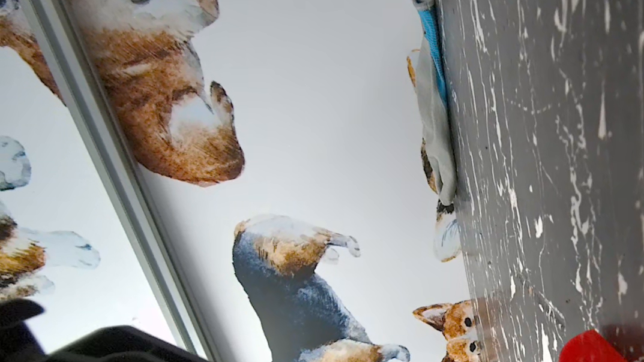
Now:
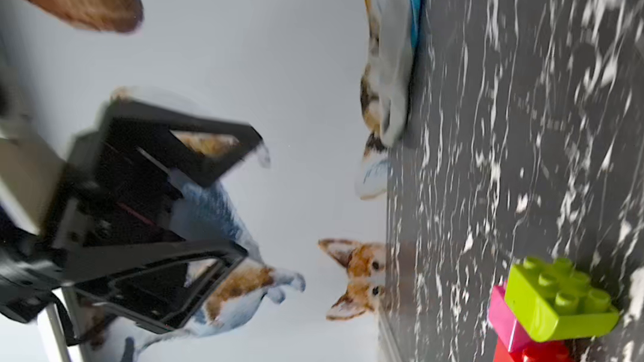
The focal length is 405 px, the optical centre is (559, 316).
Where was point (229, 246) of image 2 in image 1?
moved
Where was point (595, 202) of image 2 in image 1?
[604, 202]
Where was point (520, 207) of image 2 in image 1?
[539, 235]
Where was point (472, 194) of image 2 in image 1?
[505, 232]
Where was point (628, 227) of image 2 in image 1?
out of view
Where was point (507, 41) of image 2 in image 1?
[491, 40]
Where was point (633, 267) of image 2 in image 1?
out of view
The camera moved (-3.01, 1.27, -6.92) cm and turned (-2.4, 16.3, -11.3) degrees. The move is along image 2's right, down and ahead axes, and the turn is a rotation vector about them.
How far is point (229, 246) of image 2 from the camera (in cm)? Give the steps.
In image 1: it moved, so can't triangulate
Depth by eye ≈ 23.8 cm
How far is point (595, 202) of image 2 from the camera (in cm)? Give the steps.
In image 1: (604, 202)
Lens distortion: small, but non-square pixels can throw off triangulation
Depth by eye ≈ 18.5 cm
